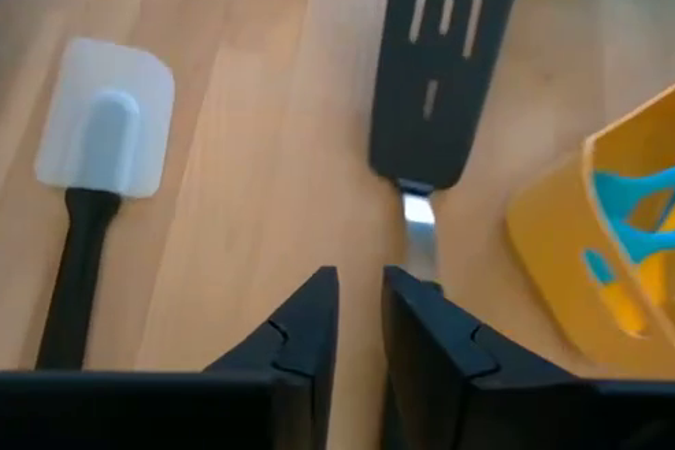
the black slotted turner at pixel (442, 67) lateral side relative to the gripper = right
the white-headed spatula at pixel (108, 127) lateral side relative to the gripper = left
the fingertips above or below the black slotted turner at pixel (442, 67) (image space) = below
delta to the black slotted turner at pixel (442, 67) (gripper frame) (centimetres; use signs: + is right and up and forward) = [7, 4, 19]
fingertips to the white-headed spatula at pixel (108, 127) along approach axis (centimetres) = 14
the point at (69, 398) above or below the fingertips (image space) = below
